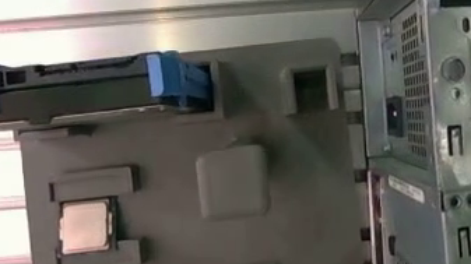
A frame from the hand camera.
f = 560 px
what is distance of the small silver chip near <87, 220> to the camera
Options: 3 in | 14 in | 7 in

14 in

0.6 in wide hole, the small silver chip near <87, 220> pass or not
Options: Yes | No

No

